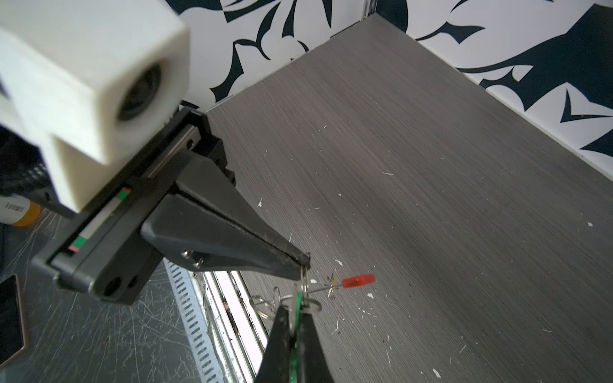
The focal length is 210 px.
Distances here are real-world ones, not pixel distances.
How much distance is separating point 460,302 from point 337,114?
45.0 centimetres

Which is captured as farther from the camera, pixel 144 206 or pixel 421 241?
pixel 421 241

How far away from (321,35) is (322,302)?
2.490 ft

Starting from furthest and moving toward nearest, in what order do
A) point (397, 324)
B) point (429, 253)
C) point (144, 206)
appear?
point (429, 253), point (397, 324), point (144, 206)

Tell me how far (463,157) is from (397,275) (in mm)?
293

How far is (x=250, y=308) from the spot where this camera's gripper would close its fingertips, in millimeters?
354

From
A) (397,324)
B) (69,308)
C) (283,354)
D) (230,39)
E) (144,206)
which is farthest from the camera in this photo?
(230,39)

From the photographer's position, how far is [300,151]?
0.525m

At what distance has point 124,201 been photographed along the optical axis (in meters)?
0.094

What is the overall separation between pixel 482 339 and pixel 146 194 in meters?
0.504

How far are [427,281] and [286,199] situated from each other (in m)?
0.307

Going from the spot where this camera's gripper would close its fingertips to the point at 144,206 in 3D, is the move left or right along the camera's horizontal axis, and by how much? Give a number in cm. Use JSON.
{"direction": "left", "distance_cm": 6.4}

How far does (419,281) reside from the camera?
15.36 inches

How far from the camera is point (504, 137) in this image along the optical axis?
479 millimetres

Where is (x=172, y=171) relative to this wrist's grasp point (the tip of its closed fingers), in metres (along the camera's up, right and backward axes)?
(0.061, -0.057, -0.010)

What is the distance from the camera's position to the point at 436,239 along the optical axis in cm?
41.4

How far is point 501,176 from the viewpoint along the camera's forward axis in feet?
1.466

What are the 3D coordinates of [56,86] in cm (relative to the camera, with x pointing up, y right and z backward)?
(1.8, -4.2, -3.8)

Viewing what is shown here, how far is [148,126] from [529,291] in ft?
1.866

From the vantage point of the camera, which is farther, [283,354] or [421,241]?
[421,241]

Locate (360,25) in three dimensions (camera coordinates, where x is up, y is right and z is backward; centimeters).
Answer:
(50.2, 21.7, -67.9)

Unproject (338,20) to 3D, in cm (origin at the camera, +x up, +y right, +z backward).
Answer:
(53.8, 15.3, -70.9)

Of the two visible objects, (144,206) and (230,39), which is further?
(230,39)

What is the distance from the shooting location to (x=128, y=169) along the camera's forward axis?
0.102 meters

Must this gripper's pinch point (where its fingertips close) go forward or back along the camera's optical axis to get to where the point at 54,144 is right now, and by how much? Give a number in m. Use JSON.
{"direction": "back", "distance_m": 0.040}

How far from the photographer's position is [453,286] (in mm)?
381

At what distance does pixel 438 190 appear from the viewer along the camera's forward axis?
17.70 inches
